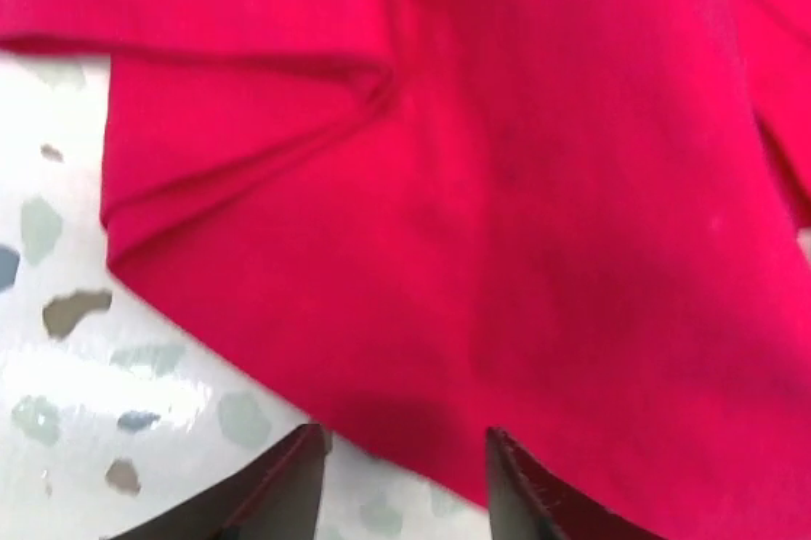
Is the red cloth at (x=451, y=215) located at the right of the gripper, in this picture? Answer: Yes
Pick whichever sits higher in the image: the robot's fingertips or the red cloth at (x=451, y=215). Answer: The red cloth at (x=451, y=215)
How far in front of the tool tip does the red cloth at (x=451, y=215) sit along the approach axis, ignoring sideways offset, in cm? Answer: 5.2
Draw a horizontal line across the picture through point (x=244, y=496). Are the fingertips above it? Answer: Yes
